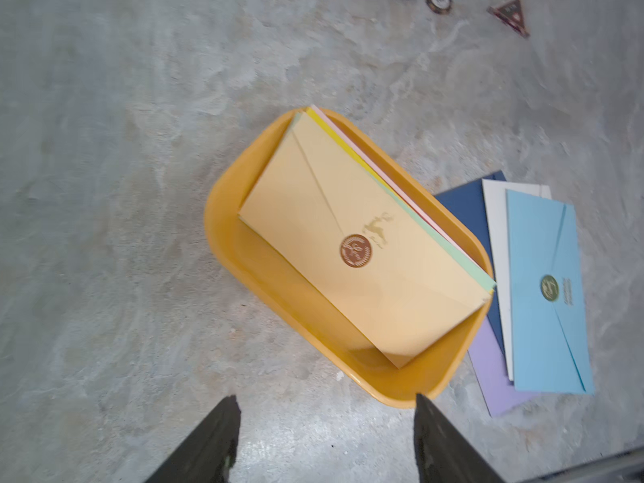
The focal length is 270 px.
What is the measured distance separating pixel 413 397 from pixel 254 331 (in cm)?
15.2

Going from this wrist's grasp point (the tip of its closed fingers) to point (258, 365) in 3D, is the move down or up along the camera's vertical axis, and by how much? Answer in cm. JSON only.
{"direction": "down", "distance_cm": 5.7}

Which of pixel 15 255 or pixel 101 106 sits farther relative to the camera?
pixel 101 106

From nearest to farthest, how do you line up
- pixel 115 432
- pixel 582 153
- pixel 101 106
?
pixel 115 432, pixel 101 106, pixel 582 153

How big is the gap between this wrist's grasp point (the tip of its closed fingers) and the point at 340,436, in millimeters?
203

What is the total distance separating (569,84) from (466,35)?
172 millimetres

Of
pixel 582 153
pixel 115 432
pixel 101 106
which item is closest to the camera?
pixel 115 432

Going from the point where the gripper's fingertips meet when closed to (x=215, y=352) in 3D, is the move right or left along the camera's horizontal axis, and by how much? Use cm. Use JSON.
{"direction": "left", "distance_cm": 10.1}

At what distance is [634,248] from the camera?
35.9 centimetres

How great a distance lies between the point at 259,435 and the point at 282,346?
0.246 ft

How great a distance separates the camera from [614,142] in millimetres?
389

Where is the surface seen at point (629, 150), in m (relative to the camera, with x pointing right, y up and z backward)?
(0.452, 0.124, -0.391)

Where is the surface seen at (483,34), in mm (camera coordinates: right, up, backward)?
(226, 270, -383)

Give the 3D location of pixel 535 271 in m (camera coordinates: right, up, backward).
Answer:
(0.263, -0.035, -0.325)

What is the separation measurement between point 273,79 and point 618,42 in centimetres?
55.4

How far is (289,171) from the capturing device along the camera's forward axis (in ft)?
0.804

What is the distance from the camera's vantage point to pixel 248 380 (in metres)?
0.251

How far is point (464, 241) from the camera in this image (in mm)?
253

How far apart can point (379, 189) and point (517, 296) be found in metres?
0.224

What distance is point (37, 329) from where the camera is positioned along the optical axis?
0.233 meters

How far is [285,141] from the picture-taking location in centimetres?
24.0

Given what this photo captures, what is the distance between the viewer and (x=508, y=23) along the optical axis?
39.6cm

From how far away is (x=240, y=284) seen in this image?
266mm

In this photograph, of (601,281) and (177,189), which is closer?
(177,189)

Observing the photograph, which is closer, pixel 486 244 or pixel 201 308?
pixel 201 308

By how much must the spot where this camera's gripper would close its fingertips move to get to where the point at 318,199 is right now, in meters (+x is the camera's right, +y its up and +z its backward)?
(-0.005, 0.088, -0.152)

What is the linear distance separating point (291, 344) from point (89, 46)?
0.350 metres
